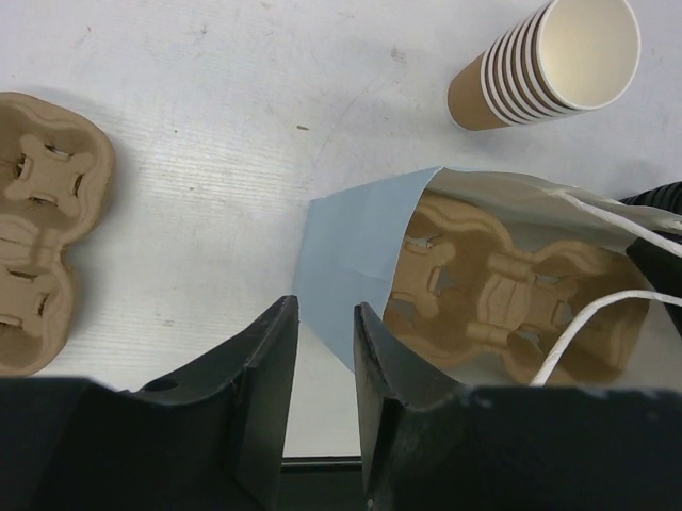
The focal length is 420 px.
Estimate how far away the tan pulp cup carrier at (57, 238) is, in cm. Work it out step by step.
Actual size ≈ 19.1 cm
Edges: (57, 106), (57, 353)
Apparent size = 353 - 106 = 247 px
Distance from the camera = focal length · actual size / apparent size = 420 · 19.1 / 247 = 32.5 cm
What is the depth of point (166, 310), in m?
0.402
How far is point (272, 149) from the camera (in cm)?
41.4
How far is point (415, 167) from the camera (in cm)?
45.6
